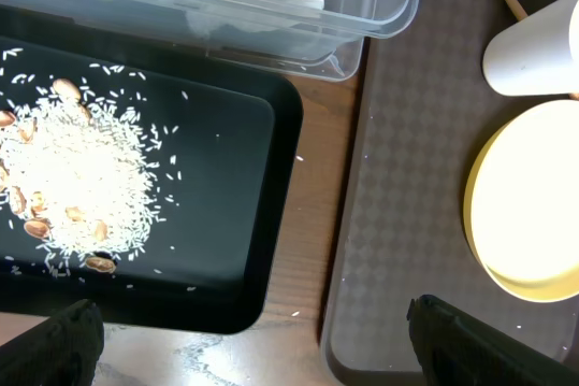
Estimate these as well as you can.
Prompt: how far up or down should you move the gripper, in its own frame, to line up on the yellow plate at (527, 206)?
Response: Down by 0.084 m.

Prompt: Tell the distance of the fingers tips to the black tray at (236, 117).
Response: ~0.202 m.

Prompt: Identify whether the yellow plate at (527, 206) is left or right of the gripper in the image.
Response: Right.

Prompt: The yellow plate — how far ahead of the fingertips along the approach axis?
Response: ~0.220 m.

